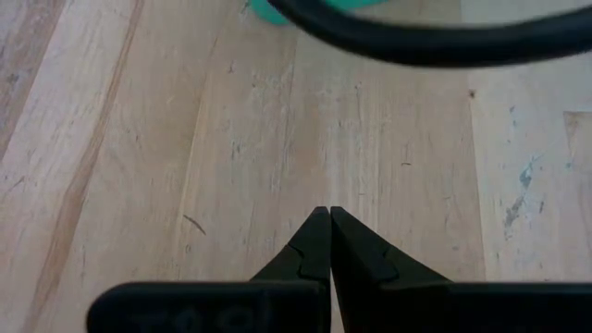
How far is the spot at x=482, y=116 from where the picture was taken?
a: 0.32 m
b: 0.68 m
c: 0.15 m
d: 0.07 m
Answer: c: 0.15 m
Find the depth of the spot at x=243, y=66.
a: 0.04 m
b: 0.08 m
c: 0.31 m
d: 0.16 m
Answer: d: 0.16 m
What's the distance to the spot at x=146, y=85 from the camera position?
a: 0.11 m
b: 0.16 m
Answer: b: 0.16 m
How far do you reckon the spot at x=482, y=116 is from the spot at x=294, y=94?
a: 0.07 m
b: 0.10 m
Answer: b: 0.10 m
Tell me the distance from the viewpoint to the spot at x=441, y=166.
a: 0.06 m
b: 0.03 m
c: 0.09 m
d: 0.14 m
Answer: d: 0.14 m
Distance of the spot at x=495, y=94 relative to the spot at x=441, y=166?
a: 0.08 m
b: 0.05 m
c: 0.03 m
Answer: b: 0.05 m
Is the spot at x=294, y=94 less than 0.09 m out from the lens?
a: Yes
b: No
Answer: b: No
I'm checking: the spot at x=186, y=95 further than 0.22 m from the camera?
a: Yes
b: No
Answer: b: No
